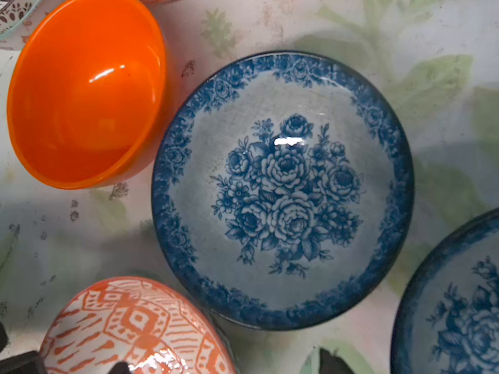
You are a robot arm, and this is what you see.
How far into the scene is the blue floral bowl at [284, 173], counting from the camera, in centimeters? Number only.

19.7

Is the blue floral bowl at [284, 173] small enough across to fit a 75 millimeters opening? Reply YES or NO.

NO

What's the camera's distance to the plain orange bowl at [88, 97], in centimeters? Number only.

24.1

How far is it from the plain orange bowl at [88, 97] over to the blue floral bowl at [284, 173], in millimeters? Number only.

143

